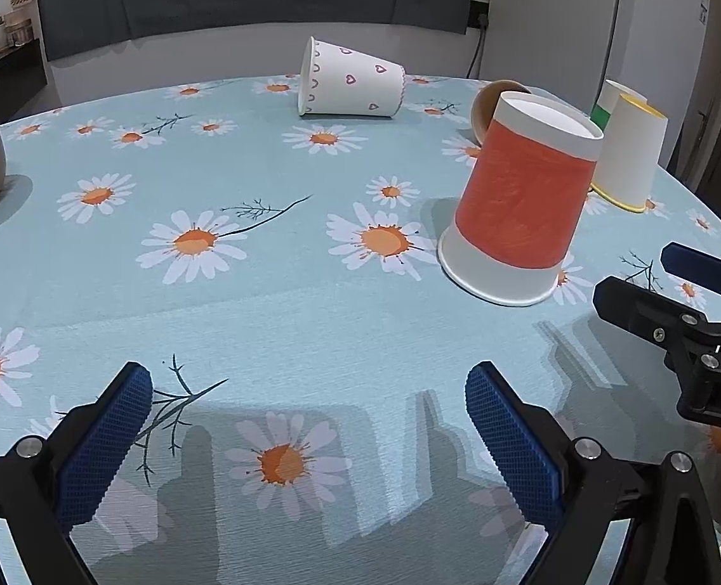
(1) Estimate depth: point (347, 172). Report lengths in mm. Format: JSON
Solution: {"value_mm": 266}
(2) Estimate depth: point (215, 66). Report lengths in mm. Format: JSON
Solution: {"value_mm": 802}
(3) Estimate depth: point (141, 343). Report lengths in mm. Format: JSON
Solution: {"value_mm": 148}
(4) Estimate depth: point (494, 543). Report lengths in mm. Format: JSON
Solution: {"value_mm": 111}
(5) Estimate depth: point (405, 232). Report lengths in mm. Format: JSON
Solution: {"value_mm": 225}
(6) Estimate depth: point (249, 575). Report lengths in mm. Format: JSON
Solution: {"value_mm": 95}
